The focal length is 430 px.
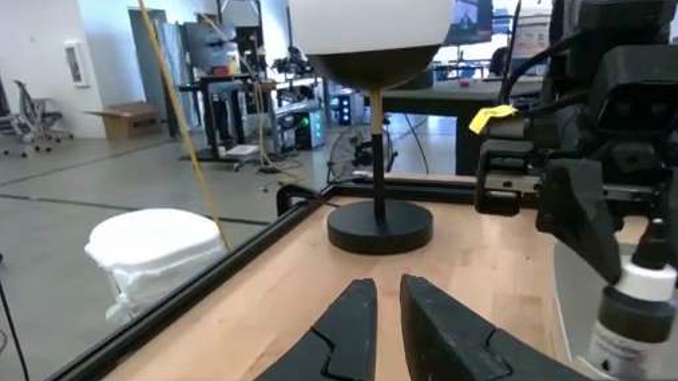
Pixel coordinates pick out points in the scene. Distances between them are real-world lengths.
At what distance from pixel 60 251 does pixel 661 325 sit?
3137 millimetres

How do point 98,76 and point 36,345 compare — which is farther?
point 98,76

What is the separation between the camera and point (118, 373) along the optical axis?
37.0 cm

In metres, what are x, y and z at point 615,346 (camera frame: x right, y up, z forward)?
(0.147, -0.083, 0.222)

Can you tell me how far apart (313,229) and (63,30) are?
6.274 m

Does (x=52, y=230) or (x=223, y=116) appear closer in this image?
(x=52, y=230)

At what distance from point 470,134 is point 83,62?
591.9 centimetres

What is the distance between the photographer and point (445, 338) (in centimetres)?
7.2

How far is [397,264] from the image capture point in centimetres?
54.5

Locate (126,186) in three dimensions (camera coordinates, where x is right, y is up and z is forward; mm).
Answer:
(-1974, 33, 4041)

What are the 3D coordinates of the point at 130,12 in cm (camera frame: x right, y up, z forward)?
(-277.0, 235.7, 586.9)

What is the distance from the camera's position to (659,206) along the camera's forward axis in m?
0.261

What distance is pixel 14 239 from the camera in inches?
115.12

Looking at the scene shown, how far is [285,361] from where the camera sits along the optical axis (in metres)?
0.063

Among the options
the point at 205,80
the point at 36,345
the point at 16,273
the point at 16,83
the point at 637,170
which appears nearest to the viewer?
the point at 637,170

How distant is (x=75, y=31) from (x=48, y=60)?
55.6 cm

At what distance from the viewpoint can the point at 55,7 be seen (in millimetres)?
5437

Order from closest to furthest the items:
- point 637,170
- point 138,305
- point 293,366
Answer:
point 293,366
point 637,170
point 138,305

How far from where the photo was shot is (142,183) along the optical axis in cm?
411.5

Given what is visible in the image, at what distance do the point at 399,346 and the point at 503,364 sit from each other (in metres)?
0.347

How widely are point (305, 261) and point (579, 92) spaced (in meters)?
0.370

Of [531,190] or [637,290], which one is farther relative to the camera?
[531,190]

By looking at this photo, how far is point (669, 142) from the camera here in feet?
0.910
